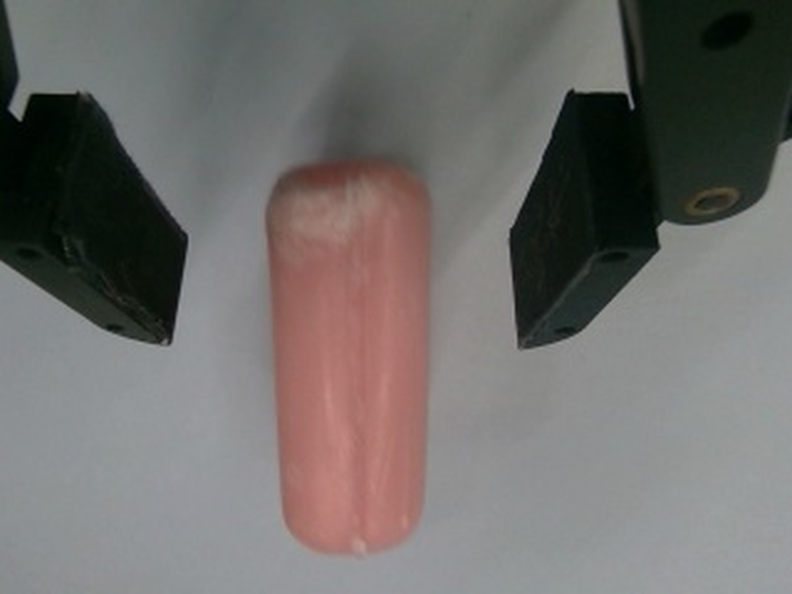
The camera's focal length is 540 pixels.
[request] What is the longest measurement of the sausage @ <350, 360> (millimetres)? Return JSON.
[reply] {"result_mm": 75}
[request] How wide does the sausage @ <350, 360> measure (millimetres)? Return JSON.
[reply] {"result_mm": 29}
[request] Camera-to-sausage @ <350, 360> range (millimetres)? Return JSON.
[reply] {"result_mm": 96}
